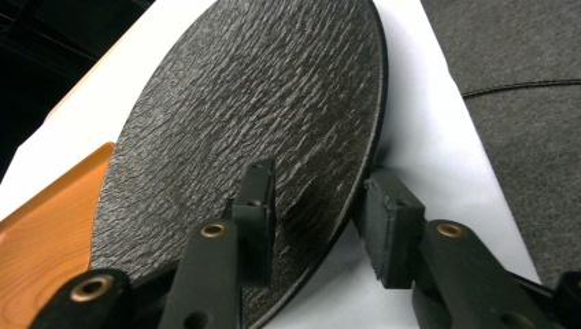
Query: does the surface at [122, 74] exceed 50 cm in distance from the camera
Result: No
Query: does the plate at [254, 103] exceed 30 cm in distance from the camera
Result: No
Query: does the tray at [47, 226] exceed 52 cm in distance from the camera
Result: No
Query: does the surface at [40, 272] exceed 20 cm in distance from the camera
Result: Yes
